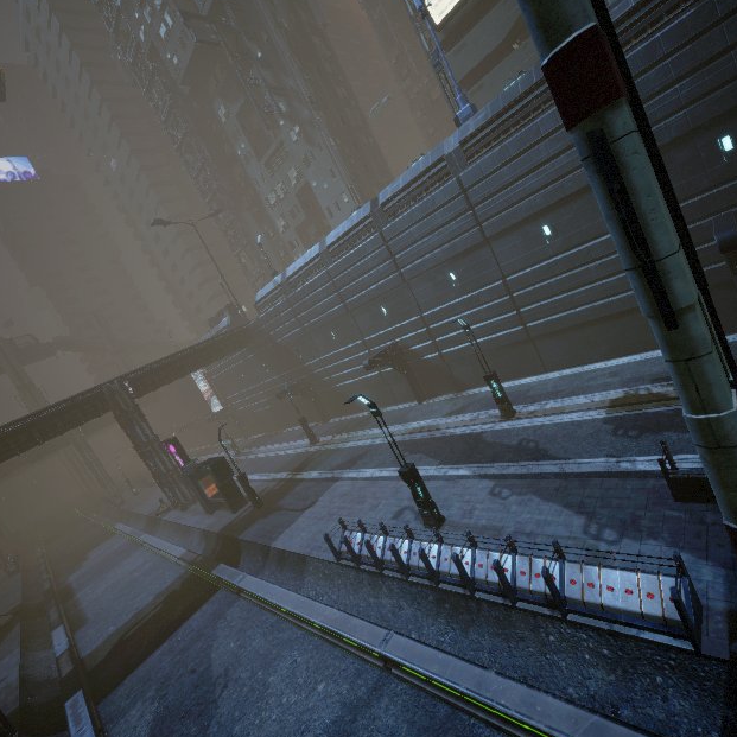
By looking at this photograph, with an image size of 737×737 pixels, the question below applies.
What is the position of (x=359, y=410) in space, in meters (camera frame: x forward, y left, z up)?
(33.86, 0.86, -3.67)

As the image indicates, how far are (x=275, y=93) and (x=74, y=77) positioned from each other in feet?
173

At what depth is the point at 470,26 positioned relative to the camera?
27309mm

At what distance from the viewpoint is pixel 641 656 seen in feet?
24.4

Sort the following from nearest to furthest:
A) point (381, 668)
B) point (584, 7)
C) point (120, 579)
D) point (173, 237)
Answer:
point (584, 7), point (381, 668), point (120, 579), point (173, 237)

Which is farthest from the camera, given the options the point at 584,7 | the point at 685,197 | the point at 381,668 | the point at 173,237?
the point at 173,237

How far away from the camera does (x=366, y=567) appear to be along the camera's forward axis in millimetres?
13443

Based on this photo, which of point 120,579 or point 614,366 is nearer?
point 614,366

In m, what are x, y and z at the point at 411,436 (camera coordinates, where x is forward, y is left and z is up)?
(22.89, -2.56, -4.05)

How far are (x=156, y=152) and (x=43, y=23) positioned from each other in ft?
84.9

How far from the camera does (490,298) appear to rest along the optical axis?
2168 centimetres

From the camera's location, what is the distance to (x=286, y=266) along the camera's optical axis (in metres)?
52.4

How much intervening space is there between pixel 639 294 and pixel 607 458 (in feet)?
26.4

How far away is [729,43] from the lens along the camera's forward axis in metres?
12.7

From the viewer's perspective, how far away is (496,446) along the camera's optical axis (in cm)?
1685

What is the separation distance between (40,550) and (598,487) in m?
65.2

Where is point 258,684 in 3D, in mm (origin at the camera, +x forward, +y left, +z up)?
(12509, 3603, -10282)

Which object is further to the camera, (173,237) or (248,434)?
(173,237)

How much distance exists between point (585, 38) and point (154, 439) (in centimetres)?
3485

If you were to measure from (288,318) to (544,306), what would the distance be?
2154cm

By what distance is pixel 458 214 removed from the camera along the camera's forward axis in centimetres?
2071

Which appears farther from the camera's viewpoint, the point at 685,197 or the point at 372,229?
the point at 372,229

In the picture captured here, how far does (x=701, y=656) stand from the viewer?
22.3ft
